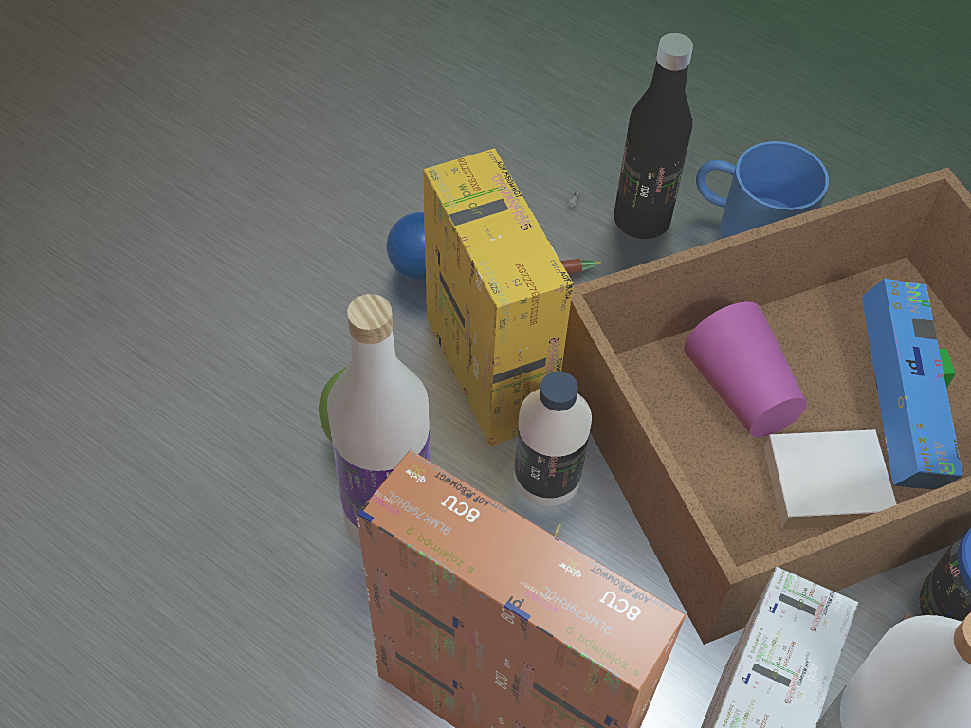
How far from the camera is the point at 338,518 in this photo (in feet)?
3.534

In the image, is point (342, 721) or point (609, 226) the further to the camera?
point (609, 226)

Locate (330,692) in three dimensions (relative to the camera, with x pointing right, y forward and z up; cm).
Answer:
(-12.5, 99.0, -26.4)

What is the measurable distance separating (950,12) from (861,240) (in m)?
0.459

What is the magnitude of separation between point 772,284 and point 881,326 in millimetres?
116

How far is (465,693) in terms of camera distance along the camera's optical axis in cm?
89.6

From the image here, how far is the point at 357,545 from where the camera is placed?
3.485 feet

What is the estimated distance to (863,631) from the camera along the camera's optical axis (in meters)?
1.030

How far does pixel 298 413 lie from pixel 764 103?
641mm

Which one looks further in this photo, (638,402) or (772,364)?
(772,364)

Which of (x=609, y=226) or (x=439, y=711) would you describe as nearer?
(x=439, y=711)

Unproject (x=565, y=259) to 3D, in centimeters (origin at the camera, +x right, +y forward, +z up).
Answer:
(8.1, 124.8, 10.6)

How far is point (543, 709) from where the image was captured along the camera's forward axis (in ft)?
2.694

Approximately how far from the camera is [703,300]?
3.818 feet

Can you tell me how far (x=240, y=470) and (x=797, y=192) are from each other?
0.627 m

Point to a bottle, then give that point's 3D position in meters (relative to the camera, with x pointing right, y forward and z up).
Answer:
(374, 409), at (-0.080, 0.887, -0.033)

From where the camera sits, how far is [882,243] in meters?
1.212

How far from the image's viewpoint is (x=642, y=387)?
45.63 inches
